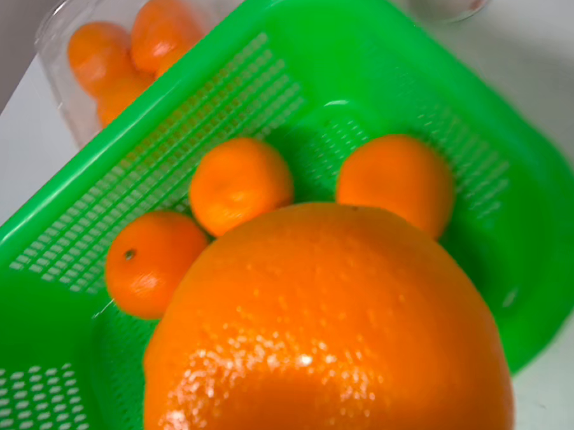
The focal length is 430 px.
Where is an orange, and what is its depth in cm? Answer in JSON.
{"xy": [328, 392], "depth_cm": 6.7}
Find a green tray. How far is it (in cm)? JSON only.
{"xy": [315, 74], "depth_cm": 33.4}
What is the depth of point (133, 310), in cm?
30.2
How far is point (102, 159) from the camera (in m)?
0.30
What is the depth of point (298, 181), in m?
0.35
